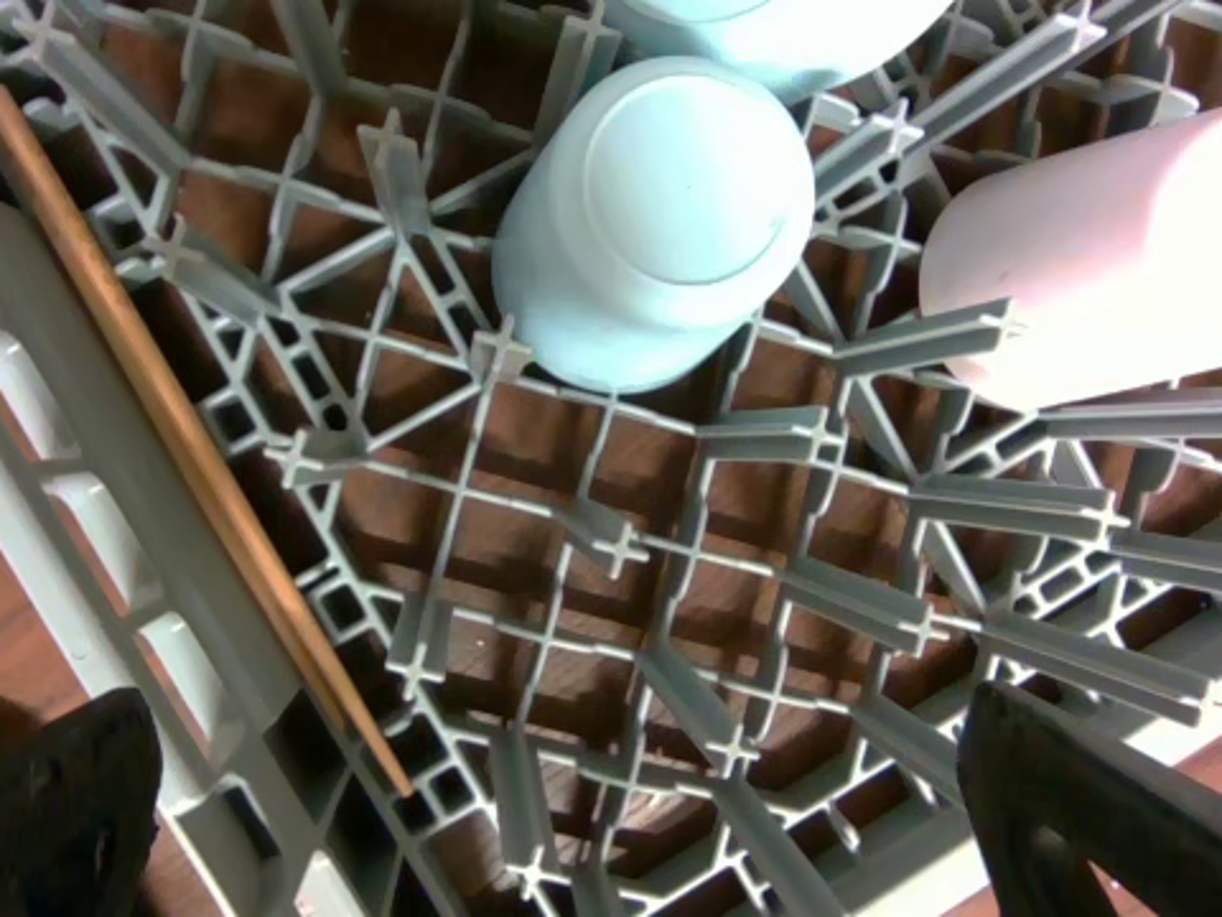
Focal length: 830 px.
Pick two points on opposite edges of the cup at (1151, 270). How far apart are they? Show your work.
Real span ≈ 6.3 cm
Endpoints: (1117, 137), (1179, 376)
Apparent span = √((1179 − 1117)² + (376 − 137)²) = 247 px
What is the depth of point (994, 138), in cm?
27.6
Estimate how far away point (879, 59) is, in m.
0.223
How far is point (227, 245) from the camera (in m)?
0.264
